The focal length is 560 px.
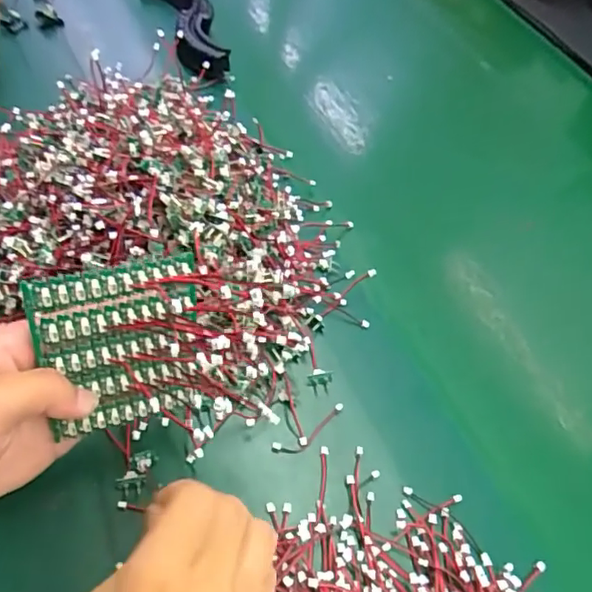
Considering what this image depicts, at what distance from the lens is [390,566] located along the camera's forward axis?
29.2 centimetres

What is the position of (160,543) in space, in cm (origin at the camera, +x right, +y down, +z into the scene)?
(-5.5, 9.9, 20.5)

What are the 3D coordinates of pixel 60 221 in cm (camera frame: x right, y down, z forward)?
(-15.8, -4.6, 36.4)

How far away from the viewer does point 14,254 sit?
36.5cm

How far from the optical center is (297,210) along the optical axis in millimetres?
449

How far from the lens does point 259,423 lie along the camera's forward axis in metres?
0.340

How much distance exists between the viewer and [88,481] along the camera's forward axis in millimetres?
301

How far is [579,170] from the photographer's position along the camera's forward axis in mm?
584

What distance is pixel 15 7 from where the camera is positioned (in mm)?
568

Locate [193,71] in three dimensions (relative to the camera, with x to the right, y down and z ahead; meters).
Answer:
(-0.103, -0.204, 0.555)

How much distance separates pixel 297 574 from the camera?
27.7 centimetres

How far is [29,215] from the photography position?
0.375 m

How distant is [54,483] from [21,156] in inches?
9.78
